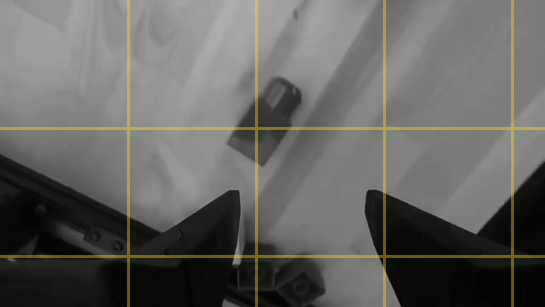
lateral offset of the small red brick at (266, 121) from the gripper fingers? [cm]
left by 1.6 centimeters
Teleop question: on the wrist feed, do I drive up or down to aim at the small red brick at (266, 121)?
up
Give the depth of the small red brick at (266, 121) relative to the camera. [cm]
approximately 18.3 centimeters
